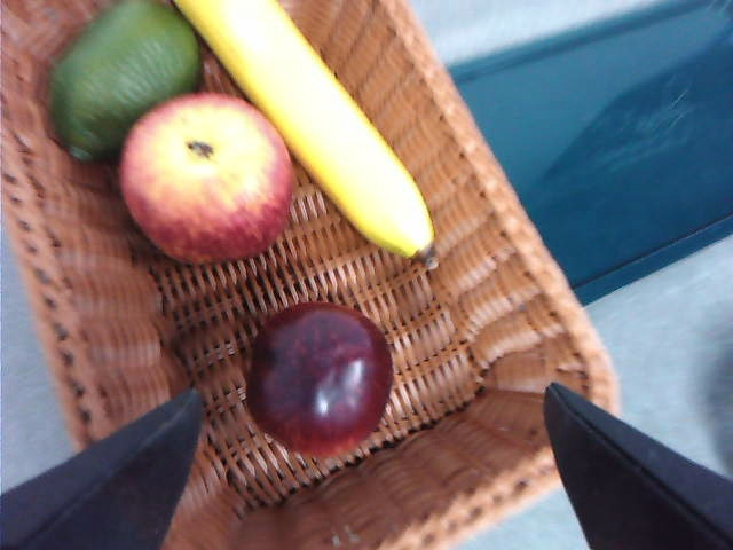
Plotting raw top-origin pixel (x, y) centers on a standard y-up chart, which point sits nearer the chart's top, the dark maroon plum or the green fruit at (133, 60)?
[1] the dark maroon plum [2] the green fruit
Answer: 1
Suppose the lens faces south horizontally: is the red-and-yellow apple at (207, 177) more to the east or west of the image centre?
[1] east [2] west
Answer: 1
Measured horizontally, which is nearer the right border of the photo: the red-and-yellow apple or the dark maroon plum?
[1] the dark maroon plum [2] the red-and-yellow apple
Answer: 1
